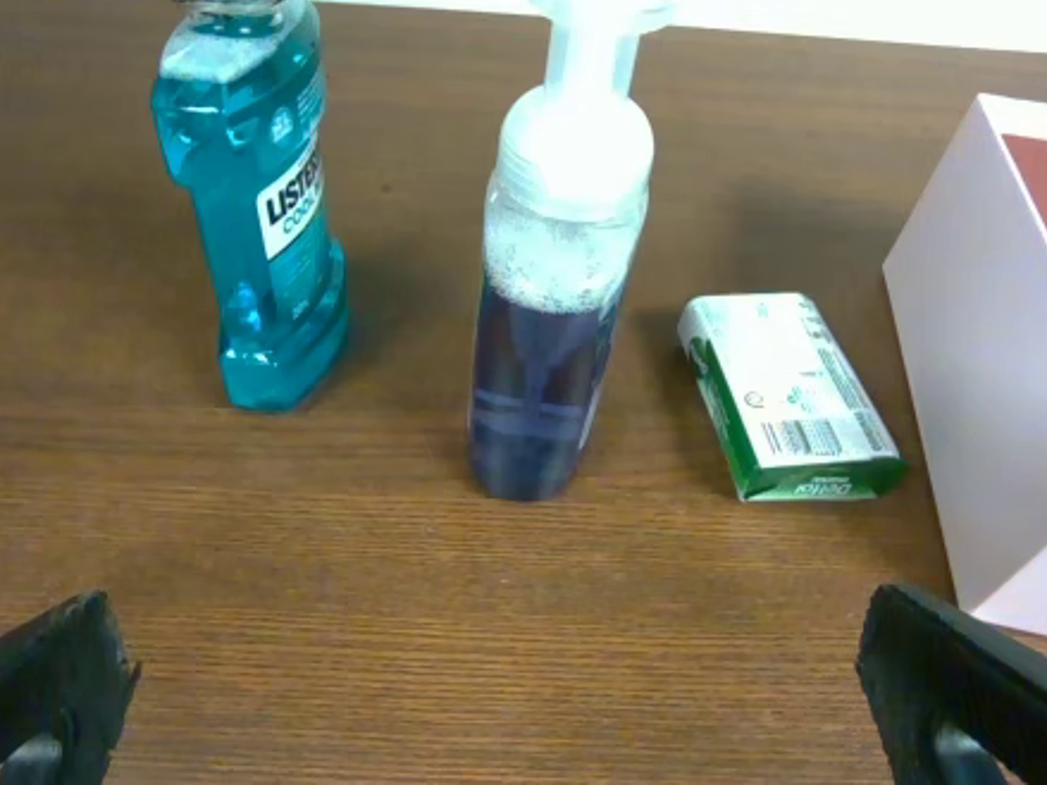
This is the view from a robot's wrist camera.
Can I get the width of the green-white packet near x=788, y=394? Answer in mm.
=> 55
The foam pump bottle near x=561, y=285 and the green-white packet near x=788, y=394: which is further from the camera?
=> green-white packet
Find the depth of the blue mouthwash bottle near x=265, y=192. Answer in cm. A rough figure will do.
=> 23
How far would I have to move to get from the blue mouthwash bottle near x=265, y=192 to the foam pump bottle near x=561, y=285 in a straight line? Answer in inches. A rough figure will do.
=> 4
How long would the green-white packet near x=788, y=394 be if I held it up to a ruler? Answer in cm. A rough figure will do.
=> 9
